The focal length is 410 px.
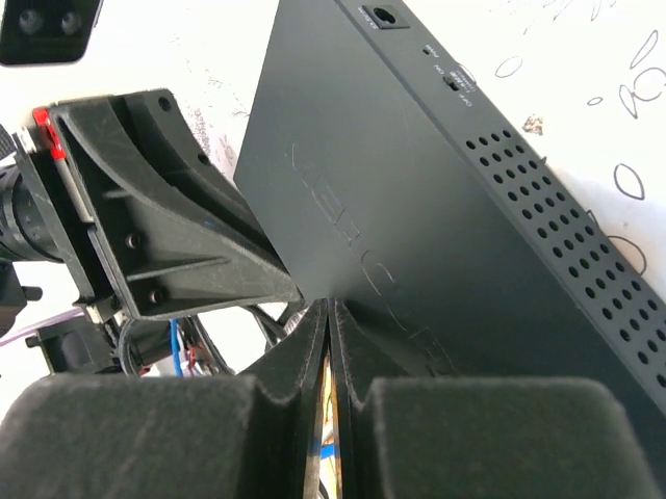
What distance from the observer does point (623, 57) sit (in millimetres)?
81

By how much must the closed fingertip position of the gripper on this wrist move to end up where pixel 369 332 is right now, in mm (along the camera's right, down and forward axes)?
(11, 1, -42)

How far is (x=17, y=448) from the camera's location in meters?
0.030

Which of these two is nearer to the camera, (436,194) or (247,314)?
(436,194)

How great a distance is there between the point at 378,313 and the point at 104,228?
125 millimetres

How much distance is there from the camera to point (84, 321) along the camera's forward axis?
417mm

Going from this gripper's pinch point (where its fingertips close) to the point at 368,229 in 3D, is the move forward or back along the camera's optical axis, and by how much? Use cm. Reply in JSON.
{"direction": "back", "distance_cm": 2.9}

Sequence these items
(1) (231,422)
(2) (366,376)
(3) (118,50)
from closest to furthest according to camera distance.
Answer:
(1) (231,422), (2) (366,376), (3) (118,50)

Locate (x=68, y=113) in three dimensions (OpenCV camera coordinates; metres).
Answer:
(-0.102, -0.054, 0.156)

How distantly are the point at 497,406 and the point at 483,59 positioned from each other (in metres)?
0.097

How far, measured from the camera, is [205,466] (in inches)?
1.45

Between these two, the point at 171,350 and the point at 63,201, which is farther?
the point at 171,350

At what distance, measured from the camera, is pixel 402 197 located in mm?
106

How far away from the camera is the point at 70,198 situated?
0.590ft

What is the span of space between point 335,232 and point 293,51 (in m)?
0.056

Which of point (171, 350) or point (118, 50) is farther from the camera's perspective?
point (171, 350)

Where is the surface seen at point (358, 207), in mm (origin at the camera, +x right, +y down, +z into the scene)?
(7, -14, 121)

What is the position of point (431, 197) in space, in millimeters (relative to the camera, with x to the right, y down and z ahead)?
(24, -14, 98)

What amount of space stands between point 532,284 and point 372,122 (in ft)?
0.182

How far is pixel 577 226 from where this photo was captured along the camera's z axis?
9.0 cm

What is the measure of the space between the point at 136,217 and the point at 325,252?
96mm

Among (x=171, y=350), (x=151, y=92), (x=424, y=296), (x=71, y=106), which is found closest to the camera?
(x=424, y=296)

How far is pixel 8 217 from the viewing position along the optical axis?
0.661 ft

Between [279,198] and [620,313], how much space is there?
114 millimetres

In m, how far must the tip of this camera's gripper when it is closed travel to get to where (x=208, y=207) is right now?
0.085

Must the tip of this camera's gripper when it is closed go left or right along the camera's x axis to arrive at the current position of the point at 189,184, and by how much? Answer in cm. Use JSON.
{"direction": "left", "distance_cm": 6.7}

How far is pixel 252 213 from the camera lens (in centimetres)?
19.8
